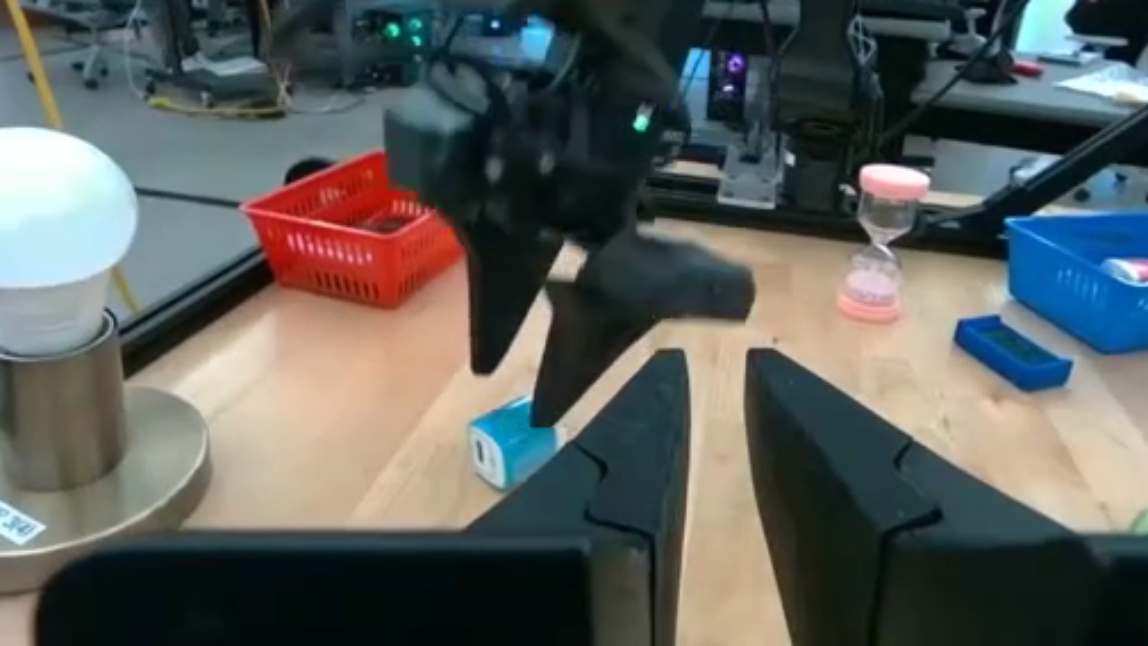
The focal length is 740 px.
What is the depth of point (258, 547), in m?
0.035
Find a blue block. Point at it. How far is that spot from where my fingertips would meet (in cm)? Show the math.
Where the fingertips would meet: pixel (711, 373), depth ≈ 11.0 cm
Blue block: pixel (505, 440), depth ≈ 31.4 cm
Forward = object depth − fingertip depth = 31.4 − 11.0 = 20.4 cm
Right of the fingertips ≈ -6.9 cm
Down from the fingertips ≈ 6.5 cm
Straight-line distance = √(forward² + right² + down²) = √(20.4² + (-6.9)² + 6.5²) = 22.5 cm
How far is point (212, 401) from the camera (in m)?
0.366
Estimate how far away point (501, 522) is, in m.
0.058
